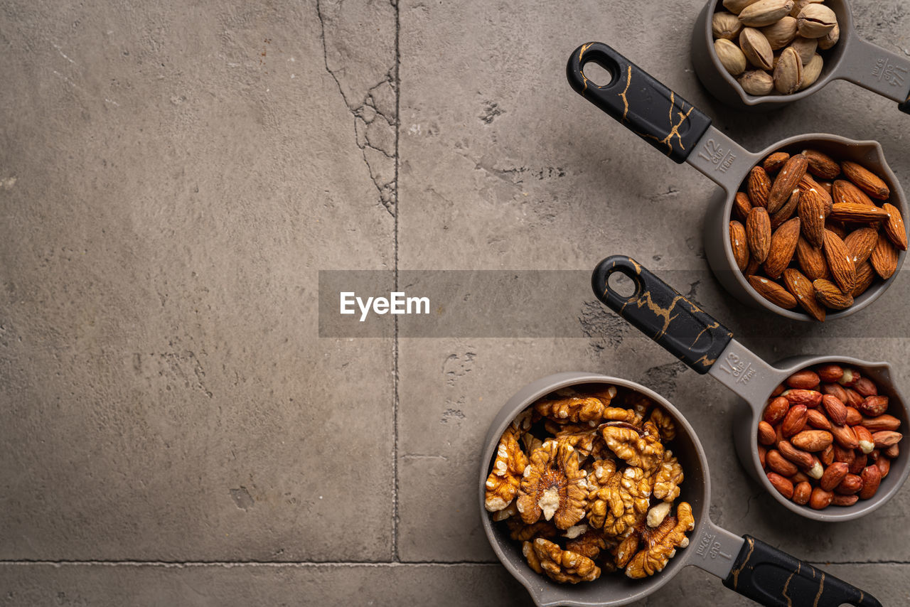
will need to grip the black marbled handle at (639, 100), how wide is it
Answer in cm. Answer: 2.3 centimeters
what depth is the black marbled handle at (639, 100) at
Answer in cm. Answer: 30.1 centimeters
The black marbled handle at (639, 100) length, in cm? Answer: 6.5 centimeters
